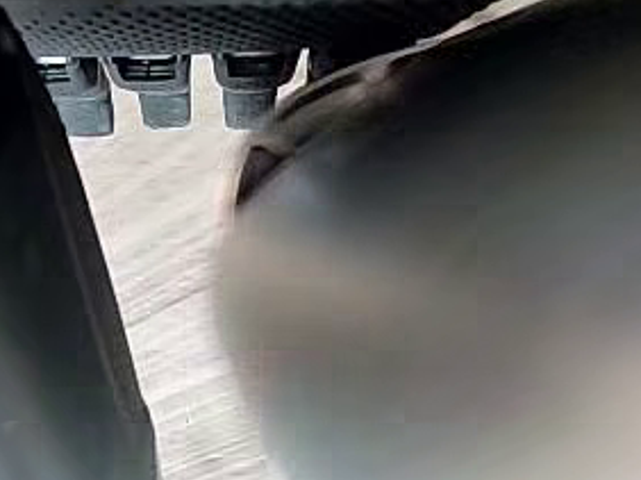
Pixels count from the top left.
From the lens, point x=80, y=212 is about 7 centimeters away.
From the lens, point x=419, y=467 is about 7 centimeters away.
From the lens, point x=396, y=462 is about 7 centimeters away.
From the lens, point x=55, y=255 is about 6 centimeters away.
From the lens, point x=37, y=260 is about 6 centimeters away.
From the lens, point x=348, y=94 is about 9 centimeters away.
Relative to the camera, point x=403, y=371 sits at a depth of 7 centimeters.
